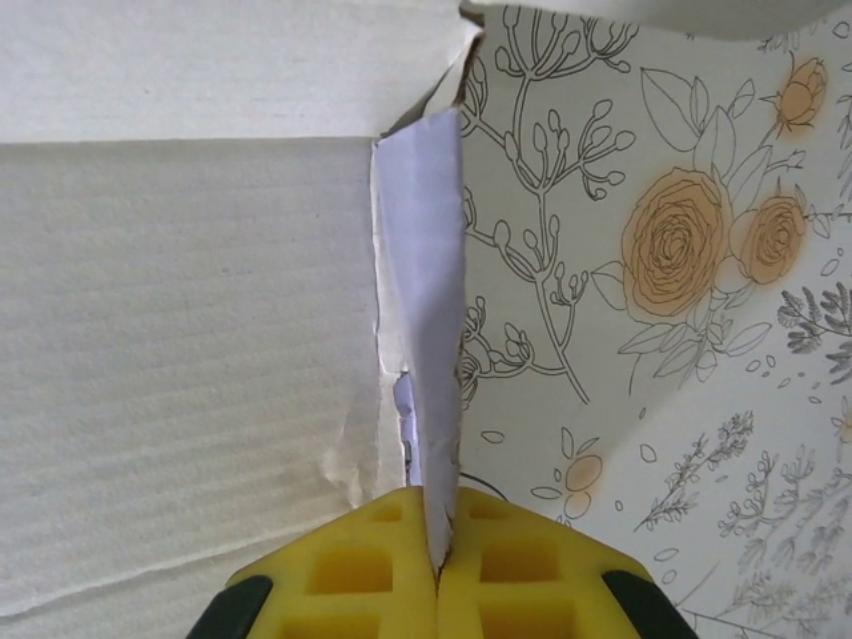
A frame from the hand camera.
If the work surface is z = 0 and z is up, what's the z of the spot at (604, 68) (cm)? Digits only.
0
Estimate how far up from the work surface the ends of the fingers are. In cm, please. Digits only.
2
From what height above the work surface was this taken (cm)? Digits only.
9
